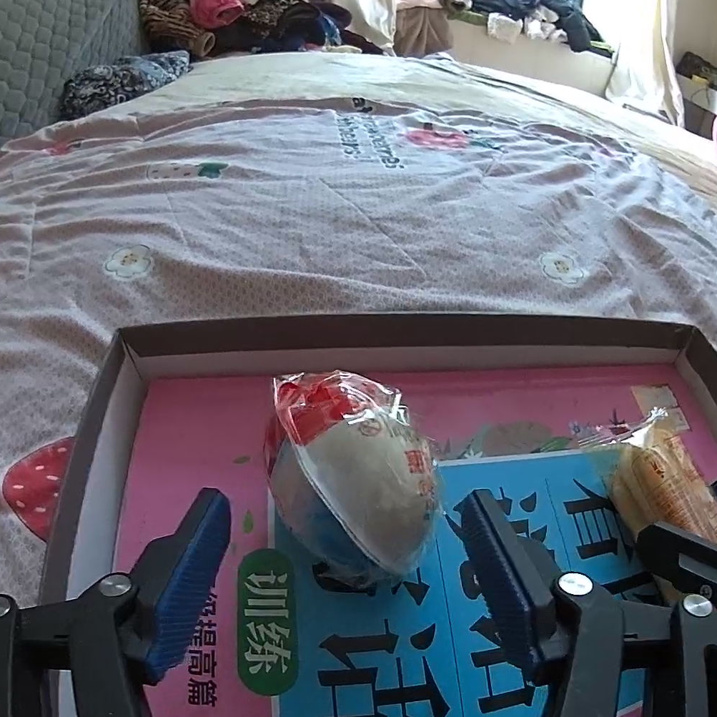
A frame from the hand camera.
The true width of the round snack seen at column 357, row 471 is 5.0 cm.
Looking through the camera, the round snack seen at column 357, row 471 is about 11.8 cm away.
